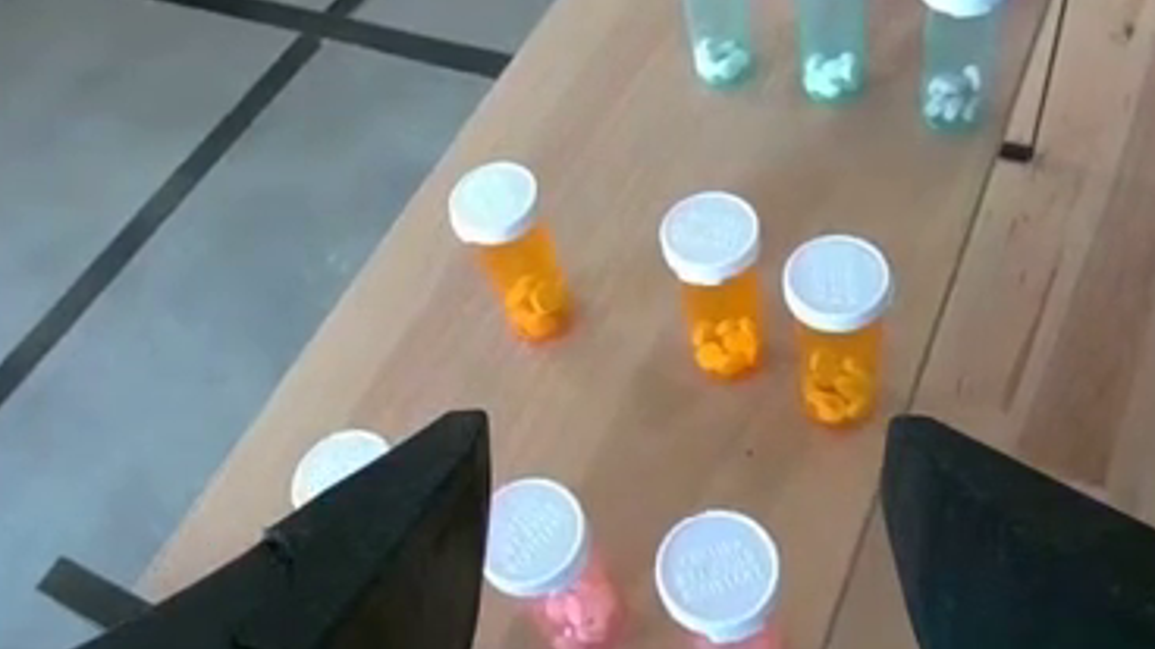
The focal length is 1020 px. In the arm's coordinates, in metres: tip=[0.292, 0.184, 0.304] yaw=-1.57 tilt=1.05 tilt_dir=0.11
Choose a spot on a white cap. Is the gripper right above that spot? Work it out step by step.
White cap: at (720, 556)
Spot straight below the gripper: below the image
Error right in the image ≈ -0.010 m
Error up in the image ≈ 0.041 m
Image right, in the arm's axes = (cos(yaw), sin(yaw)) = (cos(-1.57), sin(-1.57)) = (0.001, -1.000)
Image up, in the arm's axes = (-sin(yaw), cos(yaw)) = (1.000, 0.001)
Move = error right * image right + error up * image up = -0.010 * (0.001, -1.000) + 0.041 * (1.000, 0.001) = (0.041, 0.010) m
New position = tip + move = (0.292, 0.184) + (0.041, 0.010) = (0.333, 0.194) m
Length of the move = sqrt(0.041^2 + 0.010^2) = 0.042 m
Lined up (within 0.02 m)? 0.042 >= 0.02, so no
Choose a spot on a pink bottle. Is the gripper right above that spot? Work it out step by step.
Pink bottle: at (547, 572)
Spot straight below the gripper: below the image
Error right in the image ≈ -0.049 m
Error up in the image ≈ 0.041 m
Image right, in the arm's axes = (cos(yaw), sin(yaw)) = (cos(-1.57), sin(-1.57)) = (0.001, -1.000)
Image up, in the arm's axes = (-sin(yaw), cos(yaw)) = (1.000, 0.001)
Move = error right * image right + error up * image up = -0.049 * (0.001, -1.000) + 0.041 * (1.000, 0.001) = (0.041, 0.049) m
New position = tip + move = (0.292, 0.184) + (0.041, 0.049) = (0.333, 0.233) m
Length of the move = sqrt(0.041^2 + 0.049^2) = 0.064 m
Lined up (within 0.02 m)? 0.064 >= 0.02, so no
